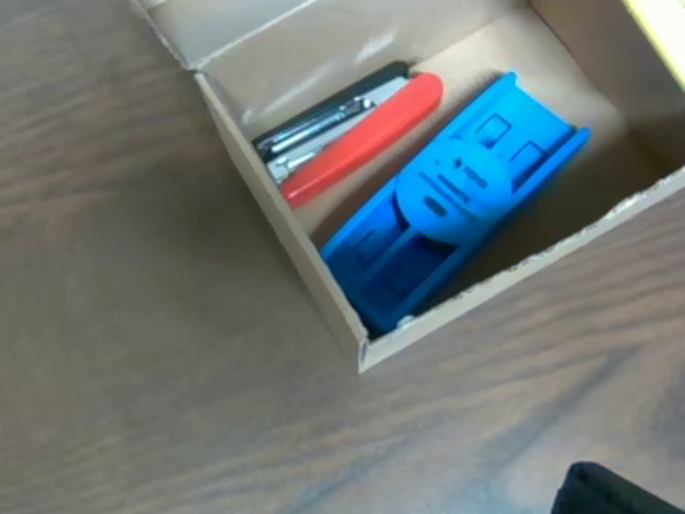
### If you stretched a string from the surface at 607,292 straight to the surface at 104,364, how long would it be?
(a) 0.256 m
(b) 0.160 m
a

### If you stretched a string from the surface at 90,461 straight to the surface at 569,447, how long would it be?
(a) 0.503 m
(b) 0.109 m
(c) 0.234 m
c

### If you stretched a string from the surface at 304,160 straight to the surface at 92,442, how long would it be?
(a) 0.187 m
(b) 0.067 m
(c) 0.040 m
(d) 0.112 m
a

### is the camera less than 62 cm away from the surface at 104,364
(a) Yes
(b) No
a

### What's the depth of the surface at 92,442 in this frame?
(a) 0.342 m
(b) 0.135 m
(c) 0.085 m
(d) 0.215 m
a

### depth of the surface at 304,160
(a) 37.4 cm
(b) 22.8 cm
a

